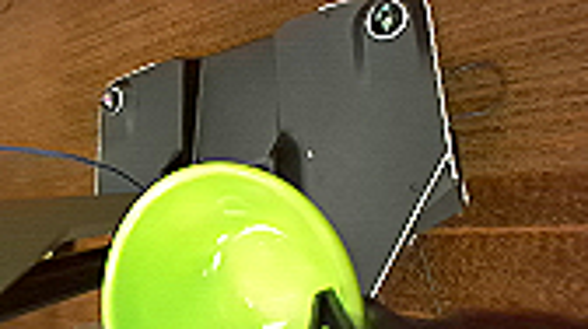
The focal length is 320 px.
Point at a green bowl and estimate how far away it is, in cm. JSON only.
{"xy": [229, 250], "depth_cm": 16.3}
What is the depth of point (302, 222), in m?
0.138
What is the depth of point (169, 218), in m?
0.150
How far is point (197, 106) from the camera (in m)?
0.606
